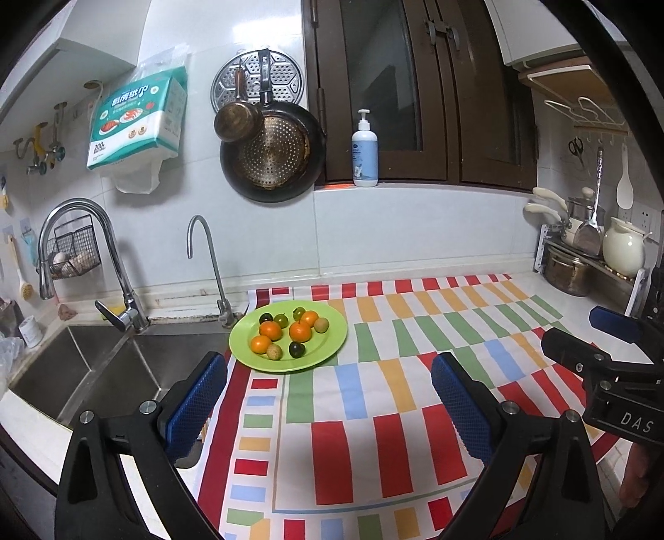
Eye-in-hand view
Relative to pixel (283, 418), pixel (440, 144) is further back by 269mm.
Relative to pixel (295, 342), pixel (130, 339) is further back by 85mm.
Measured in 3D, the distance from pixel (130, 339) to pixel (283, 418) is 488mm.
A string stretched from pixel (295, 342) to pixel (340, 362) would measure 80mm.
